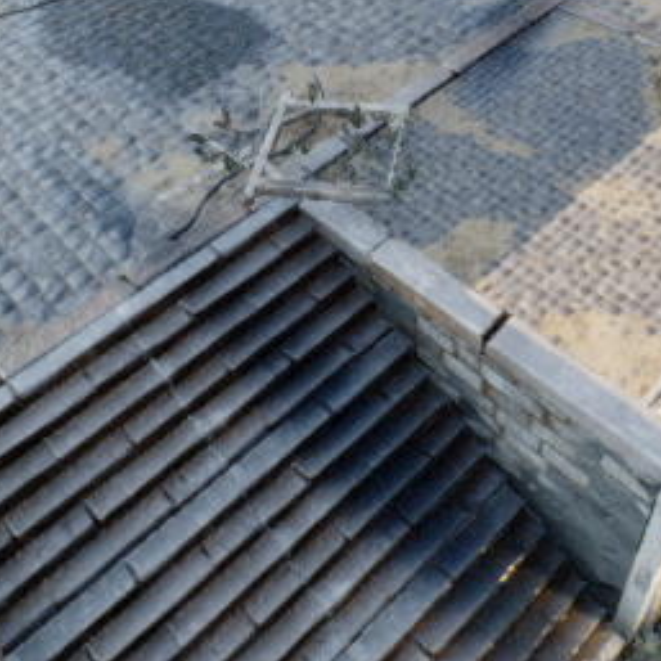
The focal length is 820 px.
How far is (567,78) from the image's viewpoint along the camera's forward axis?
949 cm

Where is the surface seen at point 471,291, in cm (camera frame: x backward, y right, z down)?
(-770, 127, -42)

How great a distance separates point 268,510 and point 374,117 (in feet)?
14.1

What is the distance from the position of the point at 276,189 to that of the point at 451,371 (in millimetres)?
2502

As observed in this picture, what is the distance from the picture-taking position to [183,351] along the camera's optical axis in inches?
313

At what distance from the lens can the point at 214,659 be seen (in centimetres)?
766

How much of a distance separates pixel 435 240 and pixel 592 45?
382cm

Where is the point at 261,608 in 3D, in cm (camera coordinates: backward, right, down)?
(-788, -64, 231)

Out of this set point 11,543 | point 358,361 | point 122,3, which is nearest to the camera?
point 11,543

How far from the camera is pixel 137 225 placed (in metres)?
8.50

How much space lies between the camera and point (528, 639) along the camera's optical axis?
8719 millimetres

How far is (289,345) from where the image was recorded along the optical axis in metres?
8.36

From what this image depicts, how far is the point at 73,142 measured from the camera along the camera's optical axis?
942 cm

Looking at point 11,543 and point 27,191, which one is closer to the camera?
point 11,543

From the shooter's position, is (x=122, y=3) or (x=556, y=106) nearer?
(x=556, y=106)

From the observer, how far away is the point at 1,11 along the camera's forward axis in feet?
37.7

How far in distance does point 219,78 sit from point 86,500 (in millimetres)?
5276

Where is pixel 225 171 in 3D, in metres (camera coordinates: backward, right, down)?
(-8.91, -1.17, -1.80)

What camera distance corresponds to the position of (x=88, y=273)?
814 cm

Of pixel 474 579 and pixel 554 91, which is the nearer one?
pixel 474 579

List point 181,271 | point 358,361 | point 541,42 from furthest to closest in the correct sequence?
point 541,42, point 358,361, point 181,271

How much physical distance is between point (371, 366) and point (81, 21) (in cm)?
672

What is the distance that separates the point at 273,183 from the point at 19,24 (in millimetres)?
5672
